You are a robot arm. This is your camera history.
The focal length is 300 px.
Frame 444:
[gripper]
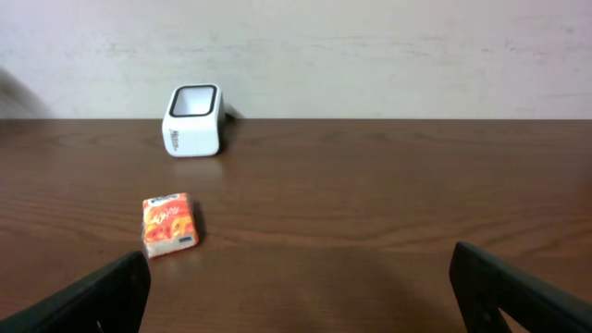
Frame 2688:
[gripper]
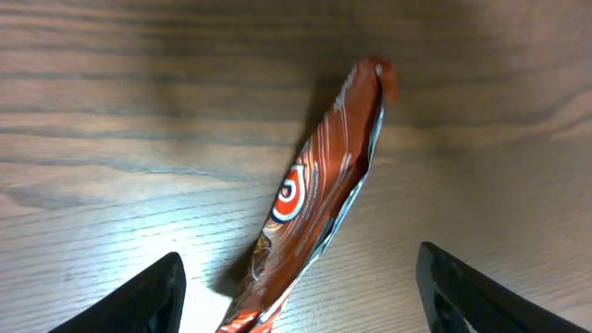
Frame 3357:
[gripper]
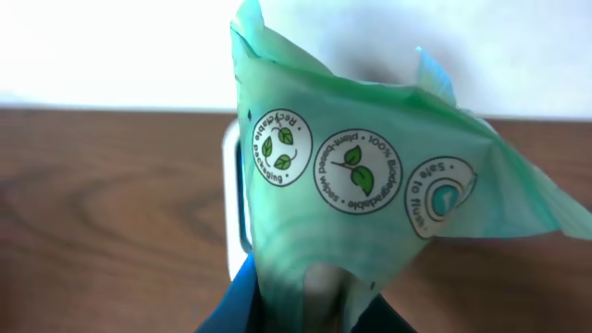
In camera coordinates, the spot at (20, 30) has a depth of 22 centimeters.
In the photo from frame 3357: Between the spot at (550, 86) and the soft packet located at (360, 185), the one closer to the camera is the soft packet located at (360, 185).
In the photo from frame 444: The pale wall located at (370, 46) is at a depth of 53 centimeters.
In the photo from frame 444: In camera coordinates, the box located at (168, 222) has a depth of 32 centimeters.
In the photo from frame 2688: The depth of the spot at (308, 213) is 16 centimeters.
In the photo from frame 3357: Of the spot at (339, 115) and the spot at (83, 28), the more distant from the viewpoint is the spot at (83, 28).
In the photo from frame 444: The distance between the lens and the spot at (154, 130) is 59 centimeters.
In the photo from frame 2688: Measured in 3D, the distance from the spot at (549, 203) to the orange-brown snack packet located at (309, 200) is 22 centimeters.
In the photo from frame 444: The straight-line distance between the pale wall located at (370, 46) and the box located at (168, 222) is 43 centimeters.
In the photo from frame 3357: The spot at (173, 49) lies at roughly 22 centimeters from the camera.
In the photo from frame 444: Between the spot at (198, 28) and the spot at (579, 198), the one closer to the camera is the spot at (579, 198).
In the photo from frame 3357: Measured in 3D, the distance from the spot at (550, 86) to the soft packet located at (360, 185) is 24 centimeters.
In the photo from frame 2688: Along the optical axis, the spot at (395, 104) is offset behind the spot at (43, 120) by 5 centimeters.
